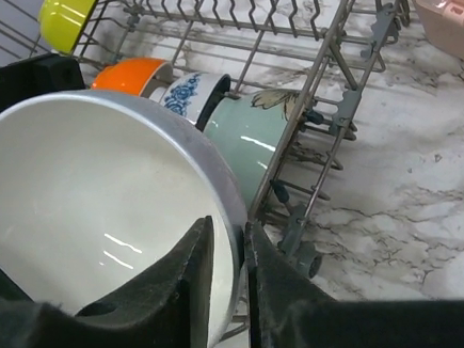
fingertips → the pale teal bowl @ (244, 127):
16.8 cm.
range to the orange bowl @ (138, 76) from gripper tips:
29.0 cm.
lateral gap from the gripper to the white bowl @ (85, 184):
Left by 6.4 cm.
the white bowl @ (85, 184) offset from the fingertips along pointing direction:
3.6 cm.
